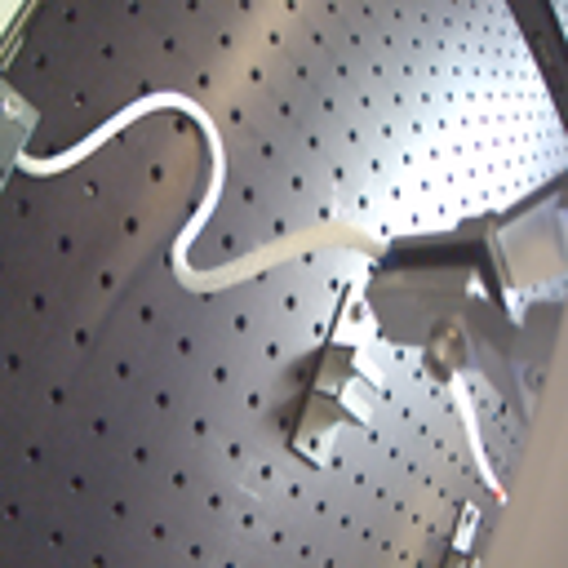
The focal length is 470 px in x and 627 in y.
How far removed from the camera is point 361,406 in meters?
0.272

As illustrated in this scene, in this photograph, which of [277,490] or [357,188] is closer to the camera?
[277,490]

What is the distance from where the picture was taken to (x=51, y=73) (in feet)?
0.652

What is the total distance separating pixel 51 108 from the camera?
19.9 cm

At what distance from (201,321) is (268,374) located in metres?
0.048

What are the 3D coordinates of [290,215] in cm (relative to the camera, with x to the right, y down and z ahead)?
(0.1, -3.3, 27.9)

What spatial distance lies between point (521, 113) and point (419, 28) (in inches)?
6.92

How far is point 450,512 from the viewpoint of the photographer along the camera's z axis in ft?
1.229

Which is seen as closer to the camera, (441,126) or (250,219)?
(250,219)

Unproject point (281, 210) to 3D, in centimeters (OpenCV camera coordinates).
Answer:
(-0.4, -3.4, 27.5)

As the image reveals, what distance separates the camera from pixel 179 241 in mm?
230

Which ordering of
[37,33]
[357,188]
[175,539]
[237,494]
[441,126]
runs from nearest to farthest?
[37,33]
[175,539]
[237,494]
[357,188]
[441,126]

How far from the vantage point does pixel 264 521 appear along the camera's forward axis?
268 mm

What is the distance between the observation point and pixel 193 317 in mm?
243

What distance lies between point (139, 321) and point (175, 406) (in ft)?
0.127

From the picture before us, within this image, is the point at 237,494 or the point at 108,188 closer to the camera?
the point at 108,188

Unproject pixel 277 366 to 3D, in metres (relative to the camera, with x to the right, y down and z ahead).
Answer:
(-0.006, 0.035, 0.273)

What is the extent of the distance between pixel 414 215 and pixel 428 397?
0.352 ft

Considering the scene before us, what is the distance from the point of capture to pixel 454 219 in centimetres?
37.3

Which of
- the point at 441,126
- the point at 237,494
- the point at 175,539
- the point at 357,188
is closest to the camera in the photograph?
the point at 175,539

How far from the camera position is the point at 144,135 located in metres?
0.227

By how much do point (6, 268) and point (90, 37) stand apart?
9.6 centimetres

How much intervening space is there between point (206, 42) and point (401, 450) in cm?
25.2
